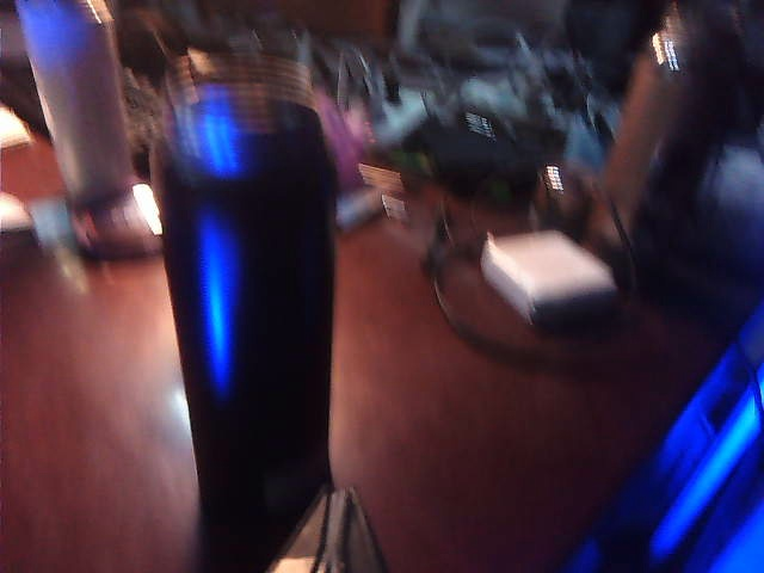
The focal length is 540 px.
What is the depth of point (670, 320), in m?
0.431
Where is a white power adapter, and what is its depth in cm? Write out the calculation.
Location: (555, 283)
Edge pixels: (488, 282), (610, 273)
Size in the image = sqrt((610 - 488)^2 + (282 - 273)^2) = 122 px
Actual size: about 9.4 cm
Depth = focal length * actual size / size in the image = 540 * 9.4 / 122 = 41.6 cm
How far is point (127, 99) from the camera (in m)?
0.730
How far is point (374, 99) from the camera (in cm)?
73.2
